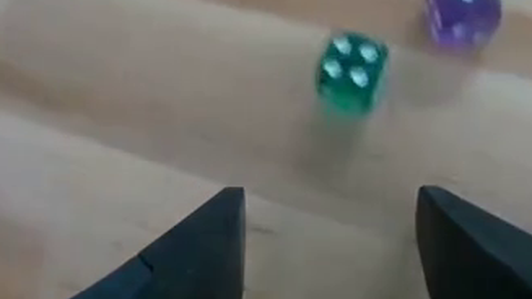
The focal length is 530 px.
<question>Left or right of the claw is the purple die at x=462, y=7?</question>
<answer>Right</answer>
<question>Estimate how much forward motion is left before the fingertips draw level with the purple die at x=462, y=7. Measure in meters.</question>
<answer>0.027 m</answer>
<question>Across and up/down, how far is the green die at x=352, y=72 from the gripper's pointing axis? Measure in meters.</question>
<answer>Right: 0.004 m, up: 0.023 m</answer>
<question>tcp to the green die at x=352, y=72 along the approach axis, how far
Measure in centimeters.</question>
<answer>1.8 cm</answer>
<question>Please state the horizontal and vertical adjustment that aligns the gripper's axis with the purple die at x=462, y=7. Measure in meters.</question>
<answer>Right: 0.030 m, up: 0.036 m</answer>
